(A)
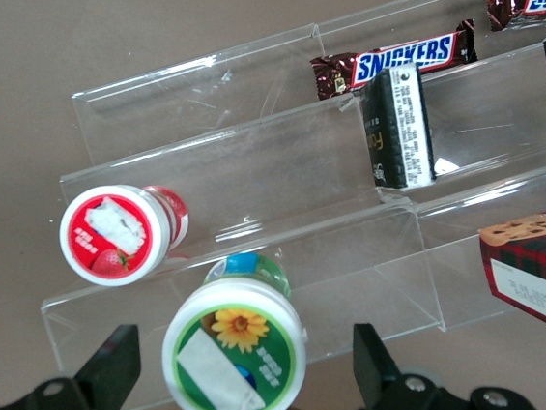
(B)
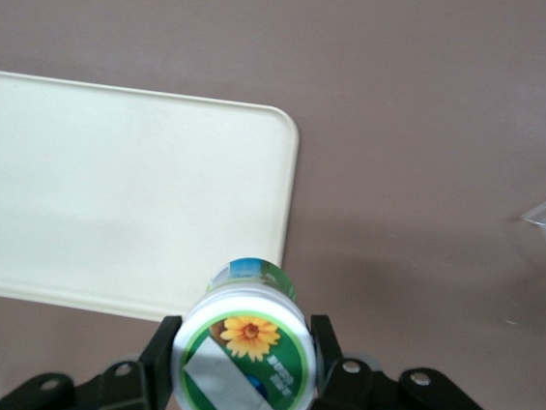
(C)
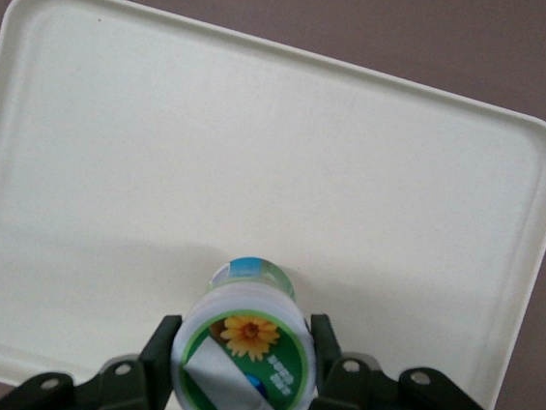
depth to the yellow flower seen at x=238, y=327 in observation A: 137 mm
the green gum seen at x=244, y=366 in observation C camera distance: 132 mm
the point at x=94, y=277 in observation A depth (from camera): 197 mm
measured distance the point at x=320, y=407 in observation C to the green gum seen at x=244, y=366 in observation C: 57 mm
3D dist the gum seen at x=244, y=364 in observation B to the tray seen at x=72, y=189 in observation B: 388 mm
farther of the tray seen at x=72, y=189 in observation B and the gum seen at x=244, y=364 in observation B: the tray
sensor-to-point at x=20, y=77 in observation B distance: 417 mm
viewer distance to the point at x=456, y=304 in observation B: 439 mm
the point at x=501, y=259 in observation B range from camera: 426 mm
